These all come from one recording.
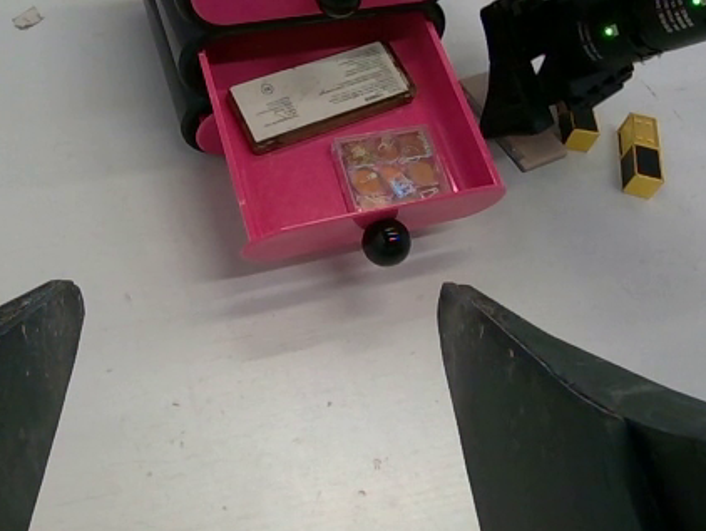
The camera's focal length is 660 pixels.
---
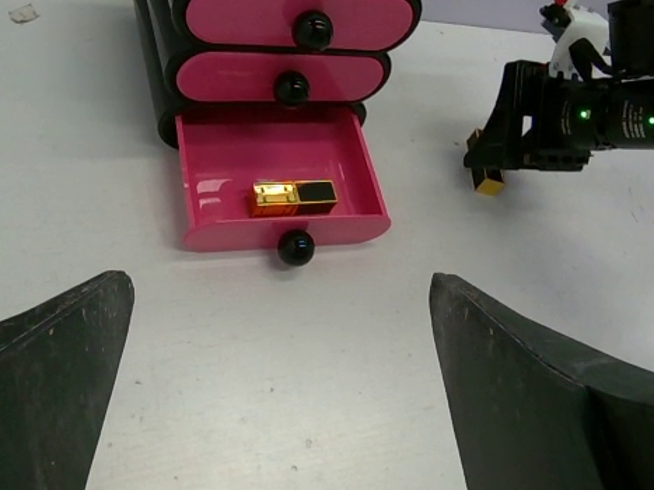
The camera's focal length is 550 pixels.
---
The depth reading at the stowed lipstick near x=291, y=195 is four hundred sixty-one millimetres.
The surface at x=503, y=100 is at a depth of five hundred seventeen millimetres.
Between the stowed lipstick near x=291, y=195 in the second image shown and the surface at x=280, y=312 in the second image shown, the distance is ninety-nine millimetres.
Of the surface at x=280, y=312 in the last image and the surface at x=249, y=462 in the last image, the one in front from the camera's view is the surface at x=249, y=462 in the last image.
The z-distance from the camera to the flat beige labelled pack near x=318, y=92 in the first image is four hundred forty-seven millimetres.
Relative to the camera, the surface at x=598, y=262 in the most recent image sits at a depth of five hundred eighty-nine millimetres.
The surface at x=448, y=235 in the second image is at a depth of five hundred thirty-eight millimetres.
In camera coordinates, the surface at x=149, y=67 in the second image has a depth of four hundred sixty-nine millimetres.
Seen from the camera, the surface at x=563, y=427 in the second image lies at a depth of seventy-six millimetres.
